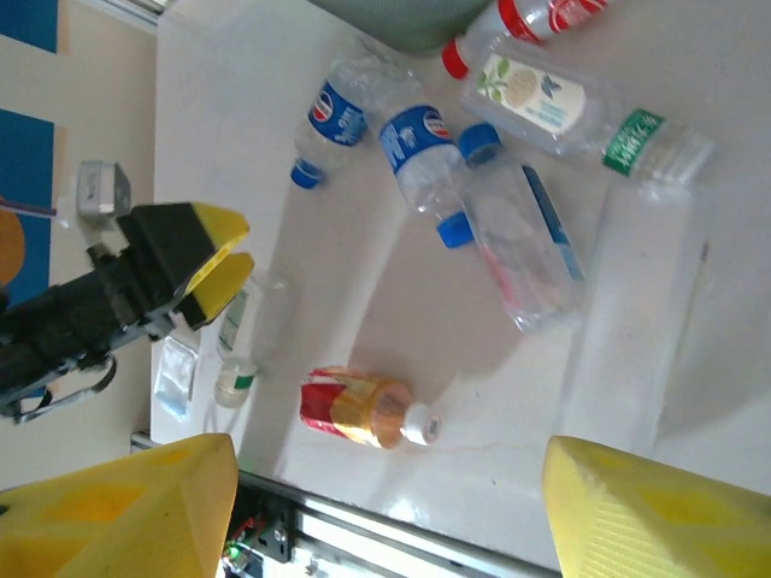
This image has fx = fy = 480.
For the red cap near (455, 66) to end up at the blue-capped bottle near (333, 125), does it shift right or left?
=> left
Would the gripper's fingertips be past the blue-capped bottle after a 20 centimetres push forward? (Y/N)
=> N
gripper goes 16 centimetres forward, fingertips past the red cap near (455, 66)? (Y/N)
=> N
